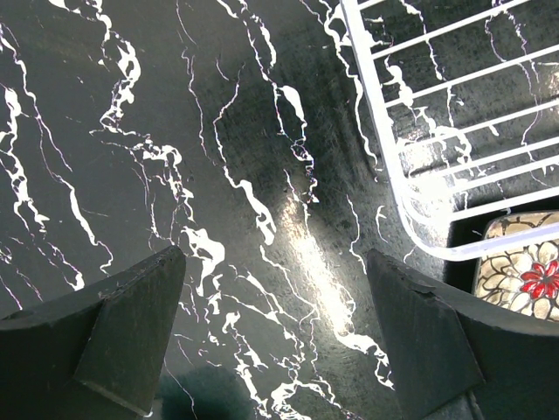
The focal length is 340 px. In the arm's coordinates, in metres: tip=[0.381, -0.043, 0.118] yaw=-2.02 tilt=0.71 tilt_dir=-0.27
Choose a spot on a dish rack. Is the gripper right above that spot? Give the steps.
Dish rack: at (404, 183)
Going straight down, the gripper lands at: (298, 215)
Gap right in the image ≈ 0.073 m
Gap up in the image ≈ 0.025 m
Image right, in the arm's axes = (cos(yaw), sin(yaw)) = (cos(-2.02), sin(-2.02)) = (-0.434, -0.901)
Image up, in the arm's axes = (-sin(yaw), cos(yaw)) = (0.901, -0.434)
Move = gap right × image right + gap up × image up = 0.073 × (-0.434, -0.901) + 0.025 × (0.901, -0.434) = (-0.009, -0.077) m
Target = tip + move = (0.381, -0.043) + (-0.009, -0.077) = (0.372, -0.120) m
Length of the move = √((-0.009)² + (-0.077)²) = 0.078 m
Lined up (within 0.02 m)? 0.078 ≥ 0.02, so no
